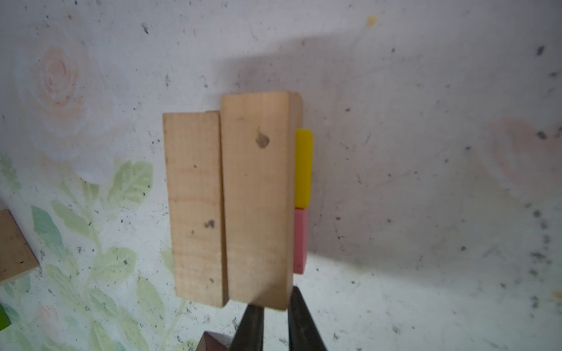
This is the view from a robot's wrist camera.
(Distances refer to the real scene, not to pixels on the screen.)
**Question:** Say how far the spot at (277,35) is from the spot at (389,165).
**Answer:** 0.083 m

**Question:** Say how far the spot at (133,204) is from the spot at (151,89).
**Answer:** 0.079 m

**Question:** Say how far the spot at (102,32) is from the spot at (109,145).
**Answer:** 0.068 m

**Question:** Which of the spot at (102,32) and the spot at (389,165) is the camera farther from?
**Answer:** The spot at (102,32)

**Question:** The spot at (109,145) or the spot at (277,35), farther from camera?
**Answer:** The spot at (109,145)

